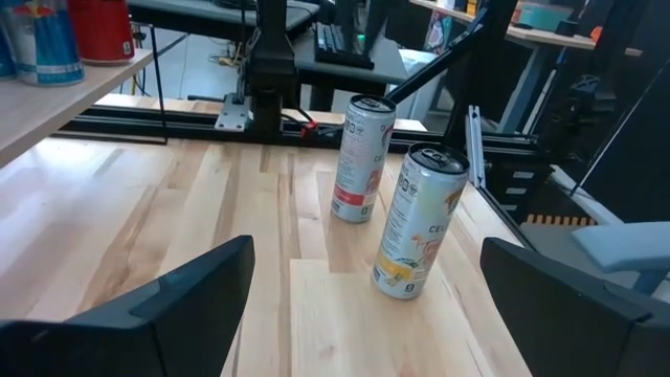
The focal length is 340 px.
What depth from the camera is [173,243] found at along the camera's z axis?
375 millimetres

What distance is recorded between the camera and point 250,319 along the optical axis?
310 millimetres

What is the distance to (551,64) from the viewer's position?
2.182 meters

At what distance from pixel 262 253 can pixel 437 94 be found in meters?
2.841

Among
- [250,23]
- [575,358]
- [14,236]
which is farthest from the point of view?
[250,23]

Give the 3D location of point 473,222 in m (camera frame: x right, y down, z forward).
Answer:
(0.198, 0.045, 0.494)

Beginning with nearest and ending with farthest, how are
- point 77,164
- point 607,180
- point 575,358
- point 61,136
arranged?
point 575,358, point 77,164, point 61,136, point 607,180

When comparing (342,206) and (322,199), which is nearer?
(342,206)

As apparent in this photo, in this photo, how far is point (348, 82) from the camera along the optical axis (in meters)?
0.876

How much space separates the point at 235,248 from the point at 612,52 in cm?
76.3

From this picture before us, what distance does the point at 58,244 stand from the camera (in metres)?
0.349

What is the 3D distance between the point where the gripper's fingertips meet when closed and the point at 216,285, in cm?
4.9

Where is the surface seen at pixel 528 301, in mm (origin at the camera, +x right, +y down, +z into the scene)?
(48, 27, 84)

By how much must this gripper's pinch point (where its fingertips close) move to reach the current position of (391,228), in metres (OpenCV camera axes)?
(0.041, 0.016, 0.215)

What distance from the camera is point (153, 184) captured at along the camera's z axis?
0.457 meters

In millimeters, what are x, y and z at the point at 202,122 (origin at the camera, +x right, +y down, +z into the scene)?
(-246, -127, 615)

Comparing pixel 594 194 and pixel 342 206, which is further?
pixel 594 194

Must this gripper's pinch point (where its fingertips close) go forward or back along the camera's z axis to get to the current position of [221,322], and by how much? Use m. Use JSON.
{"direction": "back", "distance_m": 0.027}

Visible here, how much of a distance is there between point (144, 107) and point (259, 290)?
47.9cm

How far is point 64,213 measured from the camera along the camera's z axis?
38.8 cm

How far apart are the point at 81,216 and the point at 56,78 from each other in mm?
156

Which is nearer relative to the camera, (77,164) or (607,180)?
(77,164)

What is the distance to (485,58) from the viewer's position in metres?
0.565

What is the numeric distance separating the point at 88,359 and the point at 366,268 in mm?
353

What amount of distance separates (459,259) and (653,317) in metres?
0.381

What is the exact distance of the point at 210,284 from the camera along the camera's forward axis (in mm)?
77

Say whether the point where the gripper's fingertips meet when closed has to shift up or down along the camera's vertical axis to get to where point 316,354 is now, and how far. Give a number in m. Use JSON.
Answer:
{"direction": "down", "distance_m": 0.121}
